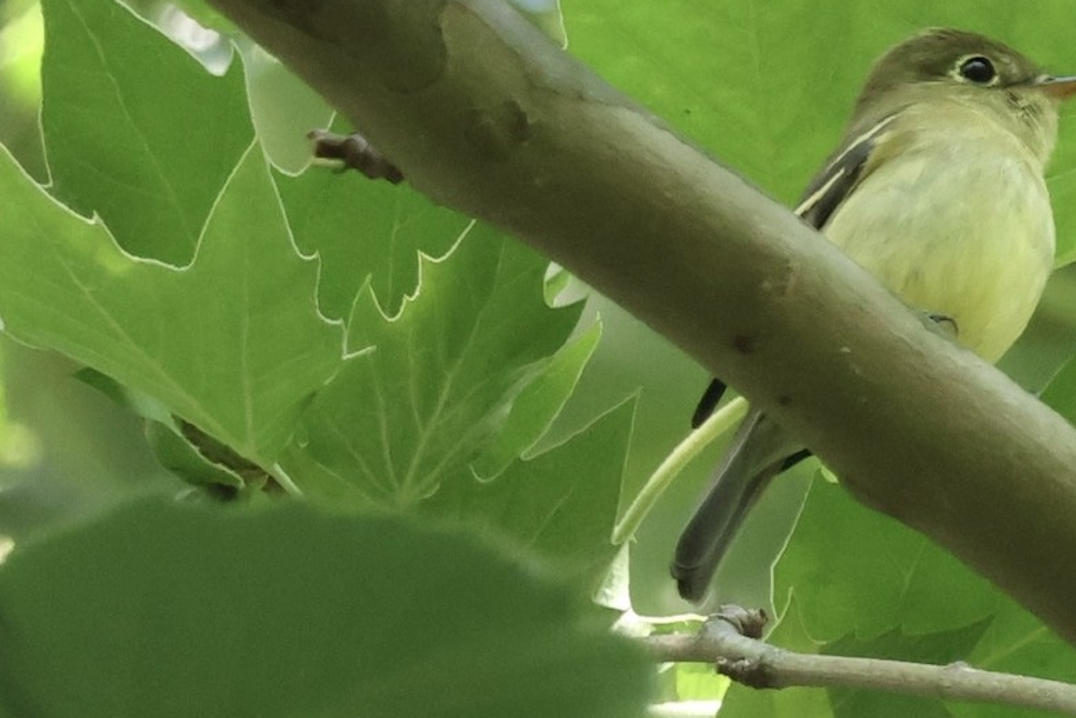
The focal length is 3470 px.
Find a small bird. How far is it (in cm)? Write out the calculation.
Location: (916, 227)
Edges: (687, 599), (1025, 58)
Size in pixels = √((1025 - 687)² + (599 - 58)²) = 638 px
Real size ≈ 13.6 cm
Depth = focal length · real size / size in pixels = 3470 · 13.6 / 638 = 74.0 cm
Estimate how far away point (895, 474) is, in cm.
48.8
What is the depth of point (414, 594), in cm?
37.4
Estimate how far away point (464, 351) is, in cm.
54.5
